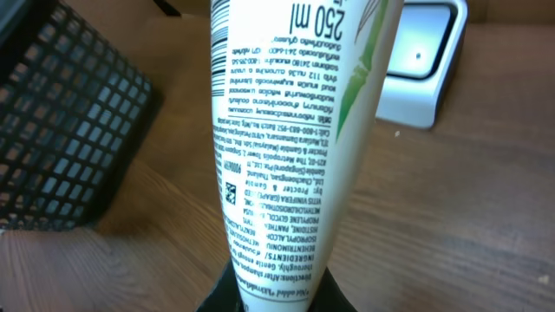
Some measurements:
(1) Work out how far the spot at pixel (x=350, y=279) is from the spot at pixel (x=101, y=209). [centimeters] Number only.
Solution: 50.5
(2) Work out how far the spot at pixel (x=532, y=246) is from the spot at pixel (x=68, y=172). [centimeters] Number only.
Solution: 64.4
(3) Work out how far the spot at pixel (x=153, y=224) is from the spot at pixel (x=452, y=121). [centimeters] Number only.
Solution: 47.6
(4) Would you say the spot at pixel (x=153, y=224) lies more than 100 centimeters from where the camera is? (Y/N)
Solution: N
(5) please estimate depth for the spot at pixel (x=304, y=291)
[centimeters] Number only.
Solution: 6.3
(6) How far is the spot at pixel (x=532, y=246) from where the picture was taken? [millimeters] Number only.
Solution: 250
